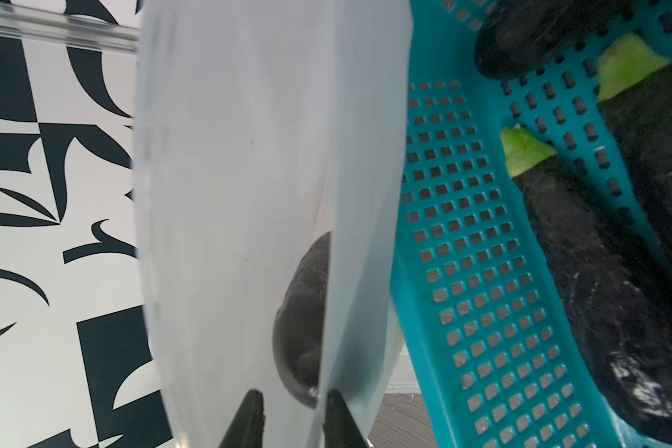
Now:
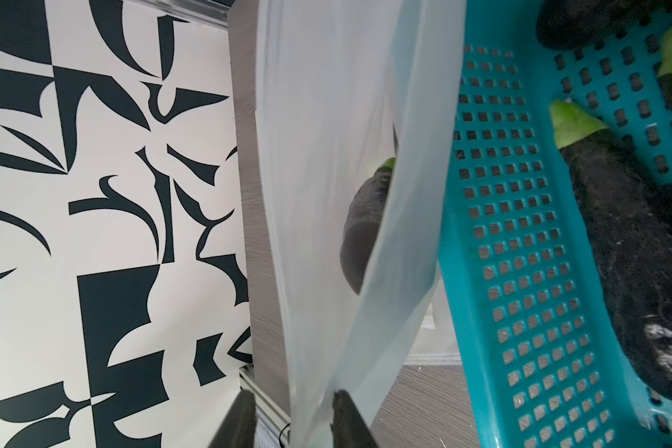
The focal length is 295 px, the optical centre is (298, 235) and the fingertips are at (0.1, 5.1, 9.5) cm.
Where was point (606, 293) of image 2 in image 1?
[572, 325]
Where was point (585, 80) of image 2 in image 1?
[532, 105]
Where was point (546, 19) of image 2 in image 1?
[482, 52]
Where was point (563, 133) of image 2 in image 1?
[513, 162]
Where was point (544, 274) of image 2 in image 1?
[509, 307]
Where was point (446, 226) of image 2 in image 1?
[397, 276]
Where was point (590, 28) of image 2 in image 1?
[522, 61]
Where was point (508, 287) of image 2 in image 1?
[469, 328]
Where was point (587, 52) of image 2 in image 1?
[530, 77]
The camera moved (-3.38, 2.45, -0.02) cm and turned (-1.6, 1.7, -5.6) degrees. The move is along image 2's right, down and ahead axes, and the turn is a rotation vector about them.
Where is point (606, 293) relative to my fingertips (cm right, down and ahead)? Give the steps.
Same point in image 1: (572, 325)
Lens distortion: small
Corrected for the turn = (572, 325) rotated by (1.6, -1.7, 5.6) degrees = (545, 339)
Shift in x = 545 - 606 = -61 px
Pixels from centre = 545 - 298 = 247 px
Depth = (focal length · move right - pixels from centre · move ahead) / shift = (295 · (-3.38) - 247 · (-0.02)) / (-61) = (-997.1 - (-4.94)) / (-61) = -992.16 / (-61) = 16.3 cm
Right of the camera ≈ 17.1 cm
Down from the camera ≈ 3.0 cm
Offset = (right, down, depth) - fingertips = (17.1, 3.0, 16.3) - (0.1, 5.1, 9.5) = (17.0, -2.1, 6.8) cm
Between the fingers? no
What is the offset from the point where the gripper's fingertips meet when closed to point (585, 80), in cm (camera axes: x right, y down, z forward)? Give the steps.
Same point in image 1: (532, 105)
Lens distortion: small
Corrected for the turn = (532, 105) rotated by (1.6, -1.7, 5.6) degrees = (532, 121)
Shift in x = 532 - 585 = -53 px
Pixels from centre = 532 - 298 = 234 px
Depth = (focal length · move right - pixels from centre · move ahead) / shift = (295 · (-3.38) - 234 · (-0.02)) / (-53) = (-997.1 - (-4.68)) / (-53) = -992.42 / (-53) = 18.7 cm
Right of the camera ≈ 18.3 cm
Down from the camera ≈ -9.2 cm
Offset = (right, down, depth) - fingertips = (18.3, -9.2, 18.7) - (0.1, 5.1, 9.5) = (18.2, -14.3, 9.2) cm
Between the fingers? no
